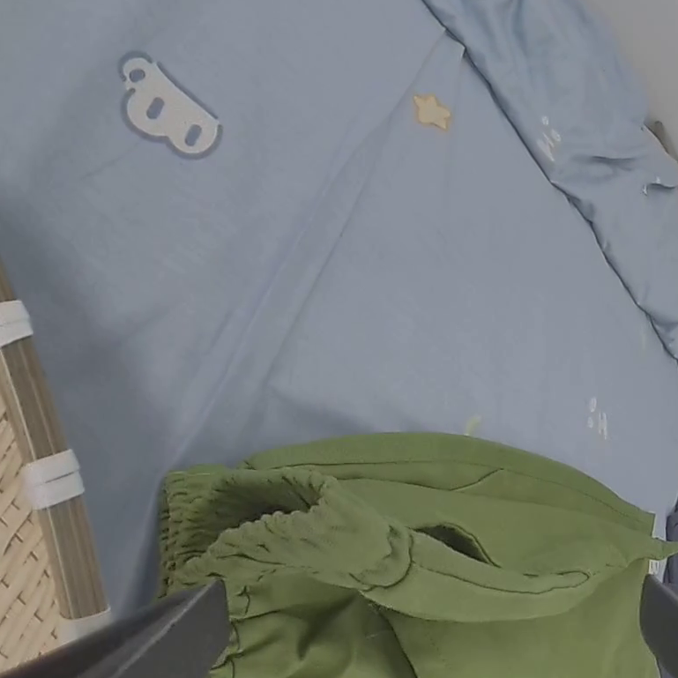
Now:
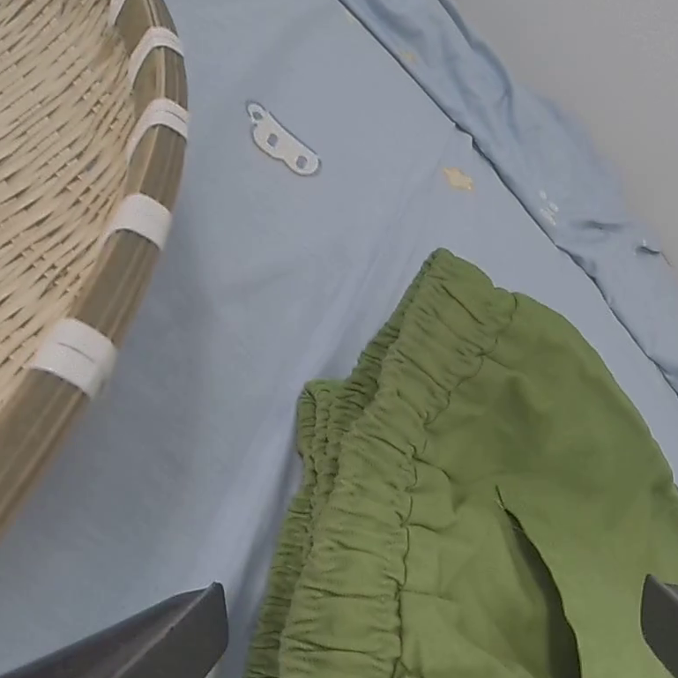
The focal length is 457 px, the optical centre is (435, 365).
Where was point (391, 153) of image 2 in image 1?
[336, 91]
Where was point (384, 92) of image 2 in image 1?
out of view
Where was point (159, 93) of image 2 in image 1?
moved
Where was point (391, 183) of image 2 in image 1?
[327, 138]
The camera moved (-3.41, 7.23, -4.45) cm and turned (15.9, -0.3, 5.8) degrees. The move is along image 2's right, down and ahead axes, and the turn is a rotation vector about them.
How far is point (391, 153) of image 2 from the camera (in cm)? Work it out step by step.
Match in image 1: (336, 91)
Lens distortion: too large to triangulate
Estimated depth ≈ 30.8 cm
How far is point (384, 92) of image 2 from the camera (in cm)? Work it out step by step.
Match in image 1: out of view, so can't triangulate
Estimated depth ≈ 35.6 cm
